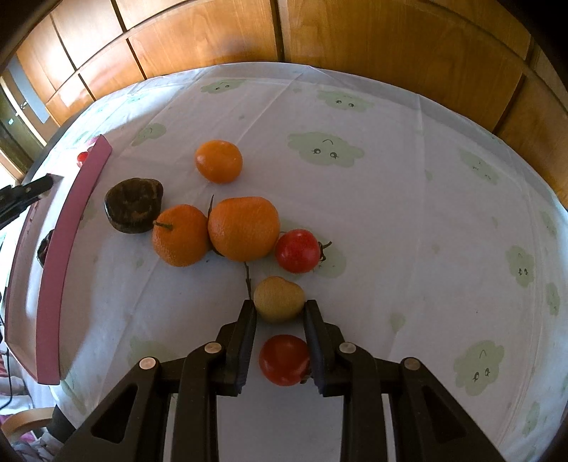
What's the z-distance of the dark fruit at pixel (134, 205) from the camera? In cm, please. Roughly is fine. The camera is 13 centimetres from the dark fruit at pixel (134, 205).
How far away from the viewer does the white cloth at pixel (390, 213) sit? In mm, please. Around 142 millimetres.
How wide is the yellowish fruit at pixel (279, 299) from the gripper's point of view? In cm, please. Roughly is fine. Looks like 3 centimetres.
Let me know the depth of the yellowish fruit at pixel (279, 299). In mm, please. I'd say 105 millimetres.
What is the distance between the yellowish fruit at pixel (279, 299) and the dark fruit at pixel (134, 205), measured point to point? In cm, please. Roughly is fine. Straight line: 12 centimetres.
